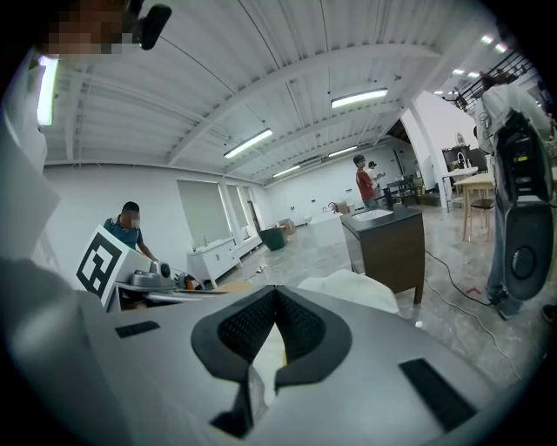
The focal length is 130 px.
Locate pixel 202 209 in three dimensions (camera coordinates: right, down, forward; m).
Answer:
(-1.965, -0.290, 3.164)

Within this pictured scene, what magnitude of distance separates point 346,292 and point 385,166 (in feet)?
18.74

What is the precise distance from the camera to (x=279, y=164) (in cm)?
484.5

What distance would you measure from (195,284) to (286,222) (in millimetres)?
3756

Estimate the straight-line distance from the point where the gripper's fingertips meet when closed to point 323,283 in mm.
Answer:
829

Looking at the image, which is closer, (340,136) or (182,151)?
(182,151)

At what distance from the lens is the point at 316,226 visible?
9.163ft

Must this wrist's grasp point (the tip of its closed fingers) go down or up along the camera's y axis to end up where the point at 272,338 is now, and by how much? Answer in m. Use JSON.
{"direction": "down", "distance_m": 0.683}

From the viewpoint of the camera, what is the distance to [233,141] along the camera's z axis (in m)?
2.74

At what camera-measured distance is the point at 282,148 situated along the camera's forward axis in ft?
12.71

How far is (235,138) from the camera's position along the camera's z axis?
2644 mm

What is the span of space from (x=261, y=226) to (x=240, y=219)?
0.90m

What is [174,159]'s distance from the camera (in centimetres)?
213.0

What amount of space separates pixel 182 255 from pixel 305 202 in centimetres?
445.4

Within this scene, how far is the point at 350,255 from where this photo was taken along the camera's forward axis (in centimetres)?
138.7

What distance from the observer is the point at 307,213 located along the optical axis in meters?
5.19

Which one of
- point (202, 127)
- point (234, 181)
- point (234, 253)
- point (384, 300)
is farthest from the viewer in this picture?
point (234, 181)

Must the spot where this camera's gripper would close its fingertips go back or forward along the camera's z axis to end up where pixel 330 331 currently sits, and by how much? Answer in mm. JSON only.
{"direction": "back", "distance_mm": 52}

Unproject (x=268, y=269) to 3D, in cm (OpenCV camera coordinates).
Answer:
(-18.0, 98.9, 255.0)

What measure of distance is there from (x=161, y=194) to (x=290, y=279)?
294.0 centimetres

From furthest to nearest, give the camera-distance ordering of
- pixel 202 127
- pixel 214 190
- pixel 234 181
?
1. pixel 234 181
2. pixel 214 190
3. pixel 202 127

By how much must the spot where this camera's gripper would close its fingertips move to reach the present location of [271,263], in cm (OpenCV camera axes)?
(-11.4, 90.4, 273.3)

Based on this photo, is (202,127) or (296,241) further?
(296,241)

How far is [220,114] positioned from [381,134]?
17.030 feet

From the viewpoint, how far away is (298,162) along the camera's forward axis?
4861 millimetres

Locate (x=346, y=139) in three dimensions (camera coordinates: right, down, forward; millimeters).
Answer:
(2582, -3005, 4106)

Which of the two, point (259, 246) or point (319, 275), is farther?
point (259, 246)
